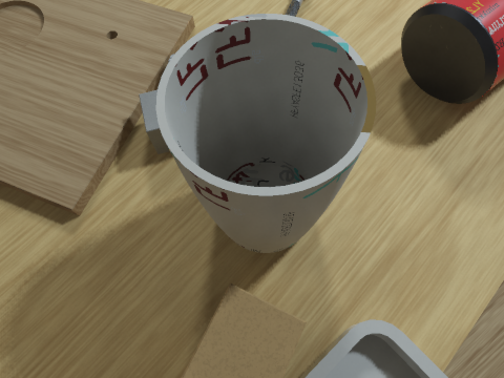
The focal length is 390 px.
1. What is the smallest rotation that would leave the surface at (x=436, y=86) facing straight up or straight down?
90 deg
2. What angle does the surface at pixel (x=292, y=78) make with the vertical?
3 deg
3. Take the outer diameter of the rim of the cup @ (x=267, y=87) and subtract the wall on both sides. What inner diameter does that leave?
7.1 centimetres
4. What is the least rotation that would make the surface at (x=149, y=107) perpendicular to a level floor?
90 deg
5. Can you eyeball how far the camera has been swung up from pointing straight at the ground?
23 deg
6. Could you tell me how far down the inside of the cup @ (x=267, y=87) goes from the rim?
10.6 centimetres
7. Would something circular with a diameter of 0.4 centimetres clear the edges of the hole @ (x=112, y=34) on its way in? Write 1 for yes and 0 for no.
1
